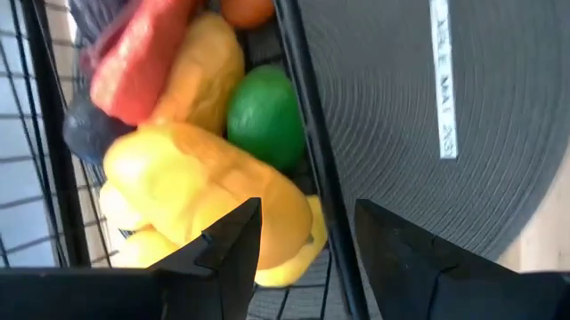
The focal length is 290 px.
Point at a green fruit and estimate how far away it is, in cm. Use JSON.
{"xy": [265, 132], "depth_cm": 17.4}
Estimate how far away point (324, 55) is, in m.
0.191
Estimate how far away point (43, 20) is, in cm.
25.3
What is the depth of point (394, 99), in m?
0.182
